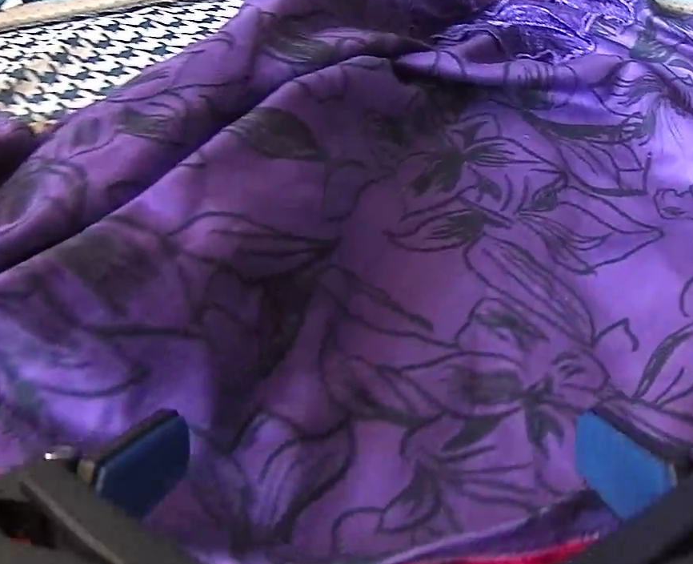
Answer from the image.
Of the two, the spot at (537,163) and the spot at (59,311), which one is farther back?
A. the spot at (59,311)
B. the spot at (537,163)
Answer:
B
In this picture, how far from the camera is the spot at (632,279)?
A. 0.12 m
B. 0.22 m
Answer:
B
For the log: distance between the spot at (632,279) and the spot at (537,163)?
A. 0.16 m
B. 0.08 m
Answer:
B
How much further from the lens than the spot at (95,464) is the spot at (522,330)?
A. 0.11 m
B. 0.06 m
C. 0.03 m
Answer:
A
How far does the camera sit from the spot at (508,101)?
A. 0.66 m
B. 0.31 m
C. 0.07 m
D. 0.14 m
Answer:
B
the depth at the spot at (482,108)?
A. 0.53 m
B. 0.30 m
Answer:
B
